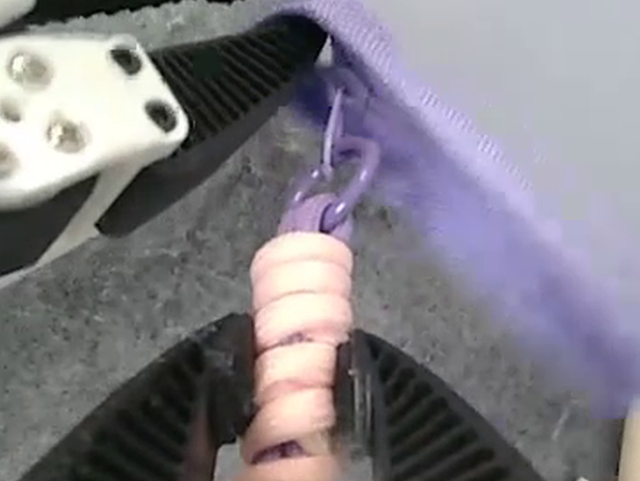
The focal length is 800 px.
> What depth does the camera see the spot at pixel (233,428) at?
12.3 centimetres
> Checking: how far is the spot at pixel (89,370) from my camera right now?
28.5 centimetres
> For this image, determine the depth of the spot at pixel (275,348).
12.9 centimetres
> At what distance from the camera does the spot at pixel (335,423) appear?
12.5 centimetres
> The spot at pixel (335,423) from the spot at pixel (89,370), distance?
18.1 centimetres
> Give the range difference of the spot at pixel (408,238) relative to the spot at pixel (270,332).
16.6 centimetres
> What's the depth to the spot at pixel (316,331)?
13.2 centimetres
